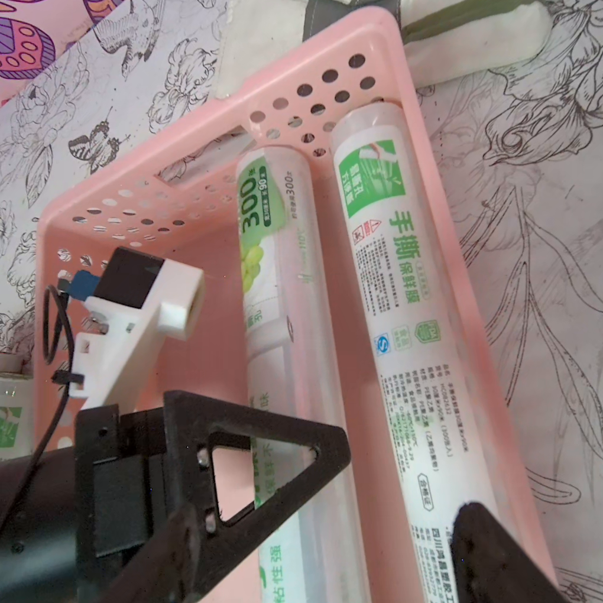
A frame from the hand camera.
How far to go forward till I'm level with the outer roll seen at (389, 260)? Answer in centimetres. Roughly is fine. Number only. 12
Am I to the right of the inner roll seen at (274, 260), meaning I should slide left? yes
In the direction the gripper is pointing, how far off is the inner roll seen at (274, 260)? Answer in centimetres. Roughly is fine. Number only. 14
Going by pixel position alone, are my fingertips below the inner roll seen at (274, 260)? yes
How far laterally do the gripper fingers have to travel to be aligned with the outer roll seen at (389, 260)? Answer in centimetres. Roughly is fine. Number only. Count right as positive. 3
